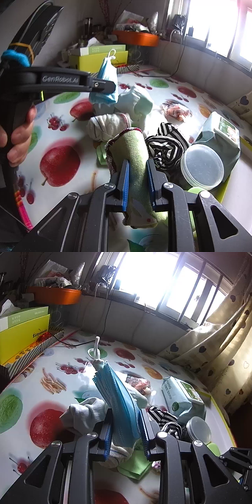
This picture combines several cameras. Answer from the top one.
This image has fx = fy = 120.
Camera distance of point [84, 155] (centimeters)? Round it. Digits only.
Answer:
20
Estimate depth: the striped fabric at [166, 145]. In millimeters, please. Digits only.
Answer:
181
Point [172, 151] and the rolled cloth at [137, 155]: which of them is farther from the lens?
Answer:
point [172, 151]
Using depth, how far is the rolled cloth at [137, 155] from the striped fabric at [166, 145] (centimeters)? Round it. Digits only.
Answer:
8
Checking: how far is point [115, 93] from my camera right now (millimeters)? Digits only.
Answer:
171
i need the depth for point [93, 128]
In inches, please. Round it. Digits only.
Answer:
8
